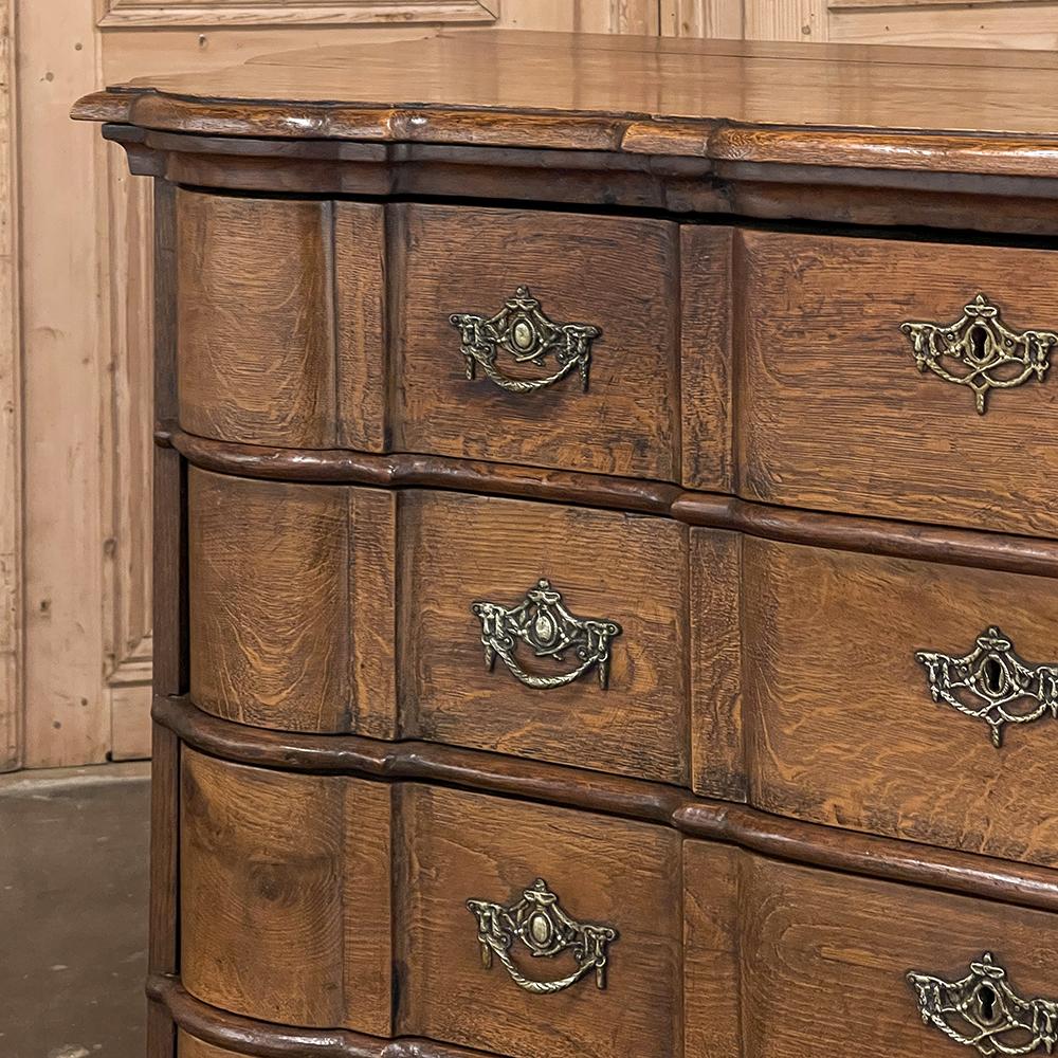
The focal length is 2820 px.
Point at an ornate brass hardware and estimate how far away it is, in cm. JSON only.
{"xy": [525, 344], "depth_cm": 209.7}
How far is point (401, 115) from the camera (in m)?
2.053
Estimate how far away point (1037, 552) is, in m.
1.949
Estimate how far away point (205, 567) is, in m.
2.216
